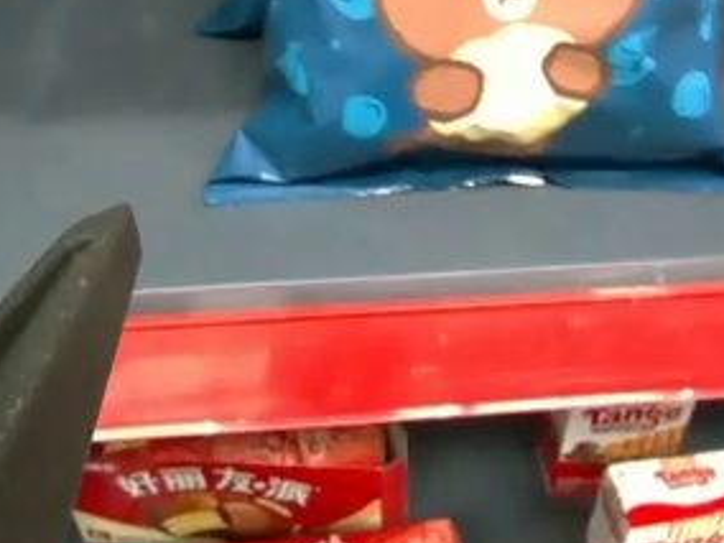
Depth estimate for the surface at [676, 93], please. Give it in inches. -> Approximately 10.9 in
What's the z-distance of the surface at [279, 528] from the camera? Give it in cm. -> Approximately 62.3 cm
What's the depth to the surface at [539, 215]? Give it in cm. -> Approximately 29.8 cm
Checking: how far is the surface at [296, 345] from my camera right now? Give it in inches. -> Approximately 10.7 in
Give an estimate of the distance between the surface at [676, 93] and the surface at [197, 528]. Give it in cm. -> Approximately 49.0 cm
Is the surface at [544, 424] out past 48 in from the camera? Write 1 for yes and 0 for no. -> 0
